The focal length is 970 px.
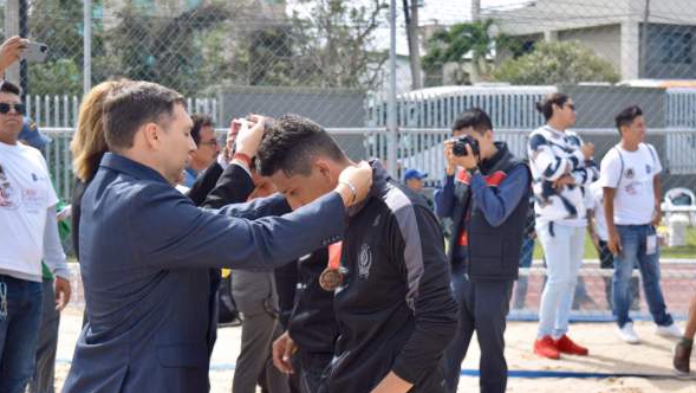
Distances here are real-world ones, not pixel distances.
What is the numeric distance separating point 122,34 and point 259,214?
20.3 feet

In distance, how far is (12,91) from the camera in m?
4.70

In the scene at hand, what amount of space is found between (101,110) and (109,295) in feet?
3.21

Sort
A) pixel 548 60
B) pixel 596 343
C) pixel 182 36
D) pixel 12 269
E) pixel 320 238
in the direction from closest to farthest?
pixel 320 238 < pixel 12 269 < pixel 596 343 < pixel 182 36 < pixel 548 60

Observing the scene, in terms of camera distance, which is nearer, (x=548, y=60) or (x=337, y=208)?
(x=337, y=208)

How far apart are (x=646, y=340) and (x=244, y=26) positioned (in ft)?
18.9

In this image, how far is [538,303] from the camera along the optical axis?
10.5 m

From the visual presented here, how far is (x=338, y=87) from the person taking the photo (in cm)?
914

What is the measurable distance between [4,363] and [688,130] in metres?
5.61

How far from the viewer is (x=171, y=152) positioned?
113 inches

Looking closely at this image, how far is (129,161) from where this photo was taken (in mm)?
2800

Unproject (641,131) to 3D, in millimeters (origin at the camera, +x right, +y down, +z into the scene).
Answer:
(2354, -517, 7768)

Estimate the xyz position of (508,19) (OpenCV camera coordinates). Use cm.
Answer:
(191, -210, 1149)

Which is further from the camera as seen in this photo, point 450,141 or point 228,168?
point 450,141

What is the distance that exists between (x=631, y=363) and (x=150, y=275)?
5.51 metres

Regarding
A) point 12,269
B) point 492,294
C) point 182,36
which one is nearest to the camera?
point 12,269

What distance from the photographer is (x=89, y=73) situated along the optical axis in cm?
778

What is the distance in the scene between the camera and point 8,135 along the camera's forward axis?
15.1ft

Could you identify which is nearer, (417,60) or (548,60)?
(417,60)

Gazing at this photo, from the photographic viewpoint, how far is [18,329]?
4.53 m

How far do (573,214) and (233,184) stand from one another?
4.32m

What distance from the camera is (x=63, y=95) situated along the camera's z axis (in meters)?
8.55

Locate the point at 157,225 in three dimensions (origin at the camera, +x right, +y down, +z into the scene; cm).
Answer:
(-51, 8, 260)
